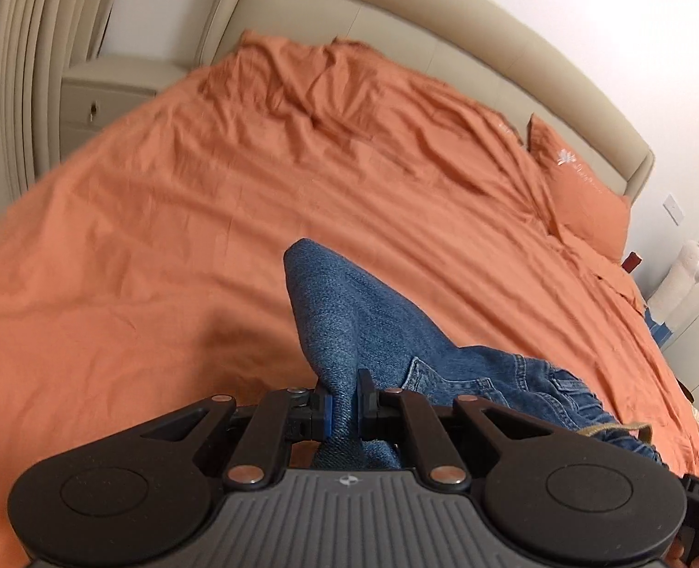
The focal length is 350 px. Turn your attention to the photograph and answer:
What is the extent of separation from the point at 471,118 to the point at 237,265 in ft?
2.42

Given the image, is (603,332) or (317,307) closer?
(317,307)

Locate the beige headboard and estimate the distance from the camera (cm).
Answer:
[485,68], 92.0 cm

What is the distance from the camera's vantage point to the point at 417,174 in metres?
0.68

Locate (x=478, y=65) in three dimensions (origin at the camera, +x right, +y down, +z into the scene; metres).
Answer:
(0.430, -0.730, 0.913)

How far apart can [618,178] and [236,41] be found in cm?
163.6

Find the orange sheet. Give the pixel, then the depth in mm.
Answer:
(208, 243), 302 mm

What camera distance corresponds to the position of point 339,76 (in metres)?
0.69

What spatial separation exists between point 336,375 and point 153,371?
152 millimetres

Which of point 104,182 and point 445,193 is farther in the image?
point 445,193

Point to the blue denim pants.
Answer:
(346, 321)

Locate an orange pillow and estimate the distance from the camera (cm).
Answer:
[577, 192], 97.1 cm

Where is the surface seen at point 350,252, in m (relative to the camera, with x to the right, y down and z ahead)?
(0.001, -0.035, 0.379)

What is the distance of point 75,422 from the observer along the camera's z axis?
0.482 feet

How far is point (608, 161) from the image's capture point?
3.697ft

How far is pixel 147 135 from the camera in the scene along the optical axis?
388 mm

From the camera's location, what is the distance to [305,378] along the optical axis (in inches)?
10.31

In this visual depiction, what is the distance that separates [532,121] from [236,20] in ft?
3.40

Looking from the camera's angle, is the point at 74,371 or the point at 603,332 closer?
the point at 74,371

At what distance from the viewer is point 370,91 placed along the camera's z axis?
0.68 m

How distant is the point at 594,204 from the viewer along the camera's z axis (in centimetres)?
99.5
